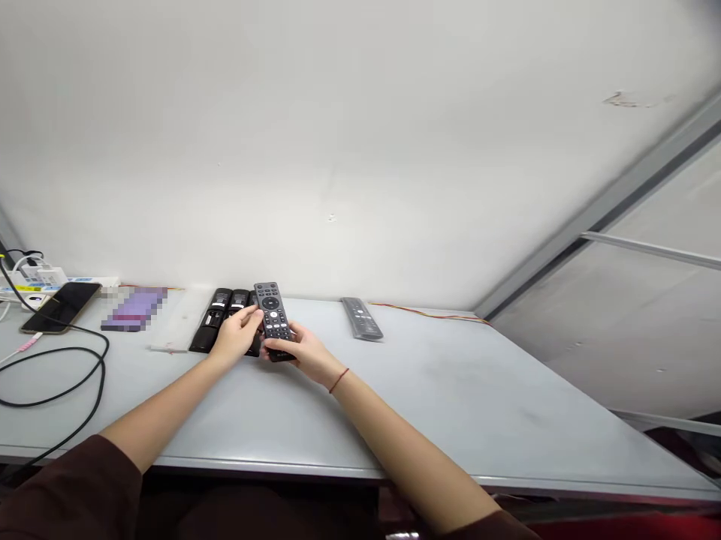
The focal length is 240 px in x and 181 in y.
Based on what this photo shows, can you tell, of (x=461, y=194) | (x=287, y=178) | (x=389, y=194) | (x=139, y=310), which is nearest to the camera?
(x=139, y=310)

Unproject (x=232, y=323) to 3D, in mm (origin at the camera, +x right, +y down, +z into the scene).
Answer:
(-181, 111, 325)

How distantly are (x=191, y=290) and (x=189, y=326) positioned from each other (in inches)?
5.97

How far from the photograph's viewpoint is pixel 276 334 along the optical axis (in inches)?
14.22

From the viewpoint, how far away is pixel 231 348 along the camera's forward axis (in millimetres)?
295

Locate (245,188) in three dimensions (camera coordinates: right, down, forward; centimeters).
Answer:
(-25.7, -26.4, 52.6)

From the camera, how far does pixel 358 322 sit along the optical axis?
1.816 ft

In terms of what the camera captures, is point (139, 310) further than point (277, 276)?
No

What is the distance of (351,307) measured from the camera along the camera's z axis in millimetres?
603

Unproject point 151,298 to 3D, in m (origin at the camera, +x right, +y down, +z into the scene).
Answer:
(-0.437, 0.086, 0.400)

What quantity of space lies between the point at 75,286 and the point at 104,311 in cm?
17.7

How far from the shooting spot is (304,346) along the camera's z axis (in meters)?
0.342

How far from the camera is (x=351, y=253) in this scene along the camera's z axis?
0.672 meters

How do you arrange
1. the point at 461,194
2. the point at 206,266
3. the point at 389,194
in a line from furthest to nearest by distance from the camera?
1. the point at 461,194
2. the point at 389,194
3. the point at 206,266

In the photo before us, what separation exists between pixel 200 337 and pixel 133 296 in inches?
7.74

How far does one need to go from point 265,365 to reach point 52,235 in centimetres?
58.3

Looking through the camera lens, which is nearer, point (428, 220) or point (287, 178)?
point (287, 178)

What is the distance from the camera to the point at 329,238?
2.099ft

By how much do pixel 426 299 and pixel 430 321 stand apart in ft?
0.322

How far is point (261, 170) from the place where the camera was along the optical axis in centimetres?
54.7

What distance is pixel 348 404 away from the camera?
1.072ft

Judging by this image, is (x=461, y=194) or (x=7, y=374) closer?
(x=7, y=374)

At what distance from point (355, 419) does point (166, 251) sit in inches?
21.18
